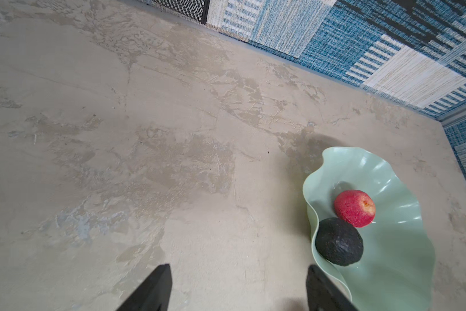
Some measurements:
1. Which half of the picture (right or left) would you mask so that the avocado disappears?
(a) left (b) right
(b)
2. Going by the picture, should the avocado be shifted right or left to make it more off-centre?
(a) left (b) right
(b)
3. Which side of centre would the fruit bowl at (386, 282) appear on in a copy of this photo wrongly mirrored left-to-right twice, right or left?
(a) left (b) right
(b)
